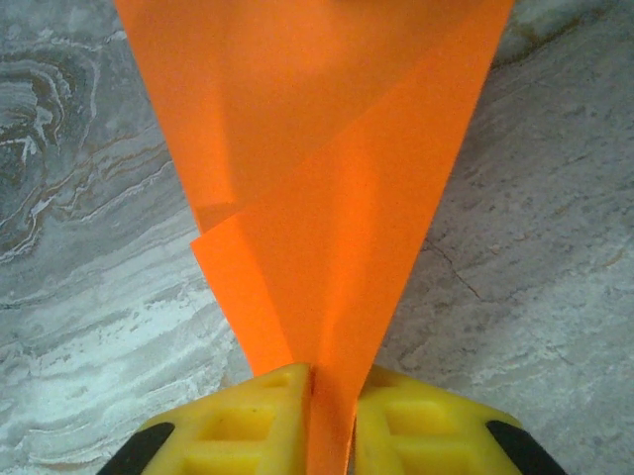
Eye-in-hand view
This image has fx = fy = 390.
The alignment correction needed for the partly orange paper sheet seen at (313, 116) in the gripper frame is 0.4 cm to the left and 5.5 cm up.
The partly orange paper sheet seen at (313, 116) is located 7.3 cm from the end effector's fingertips.
